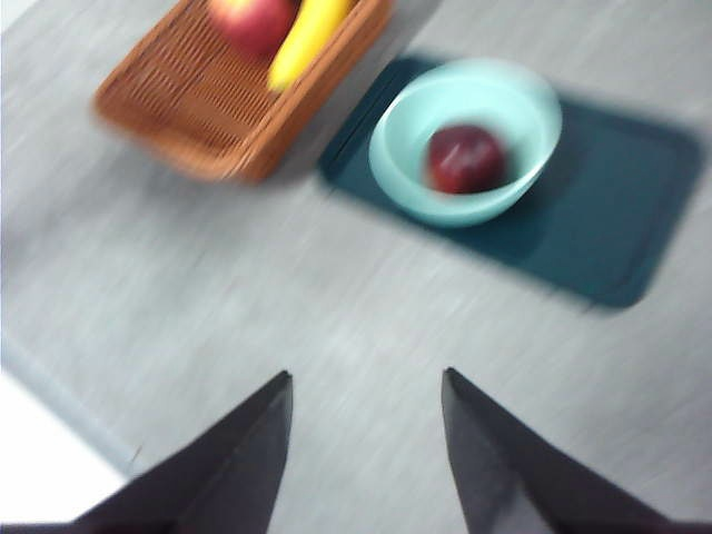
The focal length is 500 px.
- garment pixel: no garment in view
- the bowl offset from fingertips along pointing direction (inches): 12
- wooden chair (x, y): no wooden chair in this image
